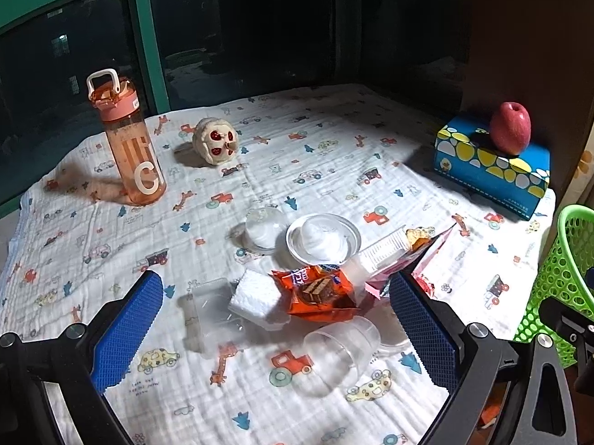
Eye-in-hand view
Question: Given a maximum jaw aperture of 2.1 in, is the small skull-like toy at <214, 135> too wide to be grasped between the jaws?
Answer: Yes

Question: in the photo, does the blue tissue box at <467, 156> have to go down or up to get to the orange snack wrapper at <320, 289>?
Answer: down

Question: The small skull-like toy at <214, 135> stays where it is. Does the orange snack wrapper at <320, 289> need to be moved left or right to reach it?
Answer: left

Question: If you use the small skull-like toy at <214, 135> as a reference, is the blue tissue box at <467, 156> on the left or the right in the photo?
Answer: right

Question: To reach the small skull-like toy at <214, 135>, which vertical direction in the picture must the orange snack wrapper at <320, 289> travel?
Answer: up

Question: Quick one: is the orange snack wrapper at <320, 289> closer to the lens than the blue tissue box at <467, 156>, or farther?
Answer: closer

